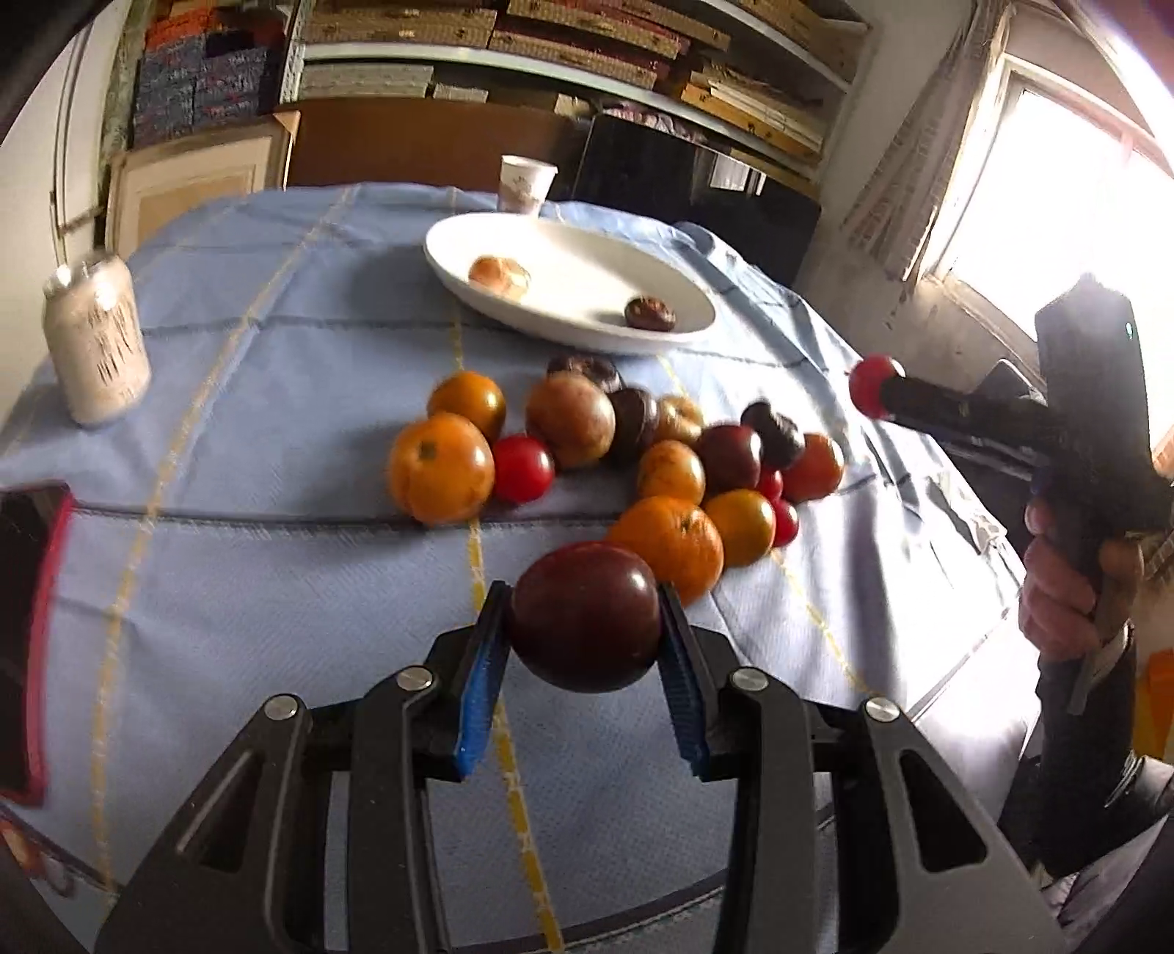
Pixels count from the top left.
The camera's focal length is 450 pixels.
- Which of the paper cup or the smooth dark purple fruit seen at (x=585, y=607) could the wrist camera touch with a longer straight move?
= the paper cup
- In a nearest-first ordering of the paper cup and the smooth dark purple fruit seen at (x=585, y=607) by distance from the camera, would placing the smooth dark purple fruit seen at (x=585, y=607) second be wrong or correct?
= wrong
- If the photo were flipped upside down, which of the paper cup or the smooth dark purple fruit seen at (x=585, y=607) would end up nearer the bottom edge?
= the paper cup
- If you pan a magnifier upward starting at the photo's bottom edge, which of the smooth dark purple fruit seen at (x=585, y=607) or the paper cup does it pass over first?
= the smooth dark purple fruit
